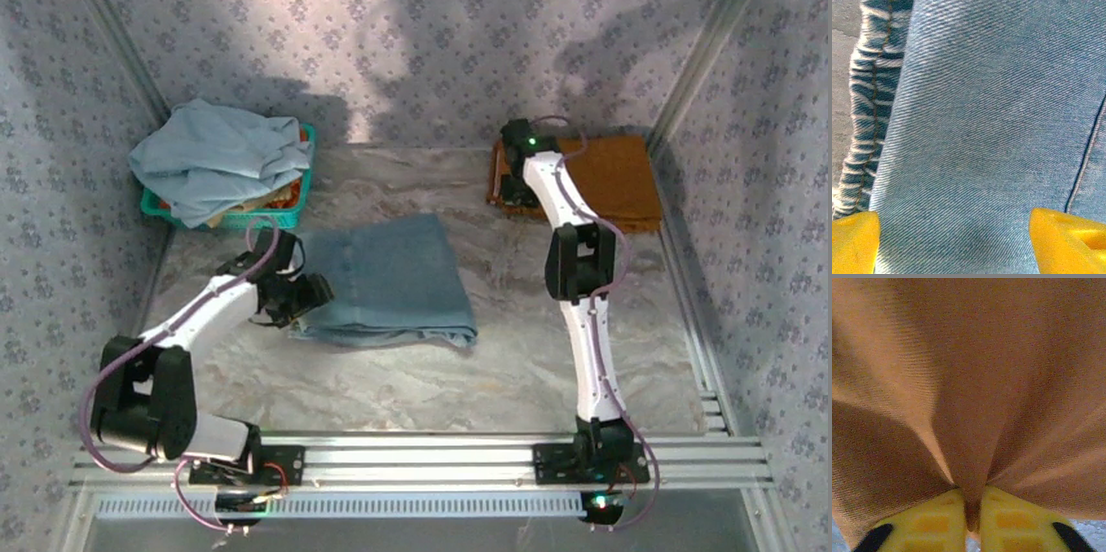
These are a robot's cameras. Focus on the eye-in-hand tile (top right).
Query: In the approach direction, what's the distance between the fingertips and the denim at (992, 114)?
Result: About 3.6cm.
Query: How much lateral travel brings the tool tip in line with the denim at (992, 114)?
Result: 2.0cm right.
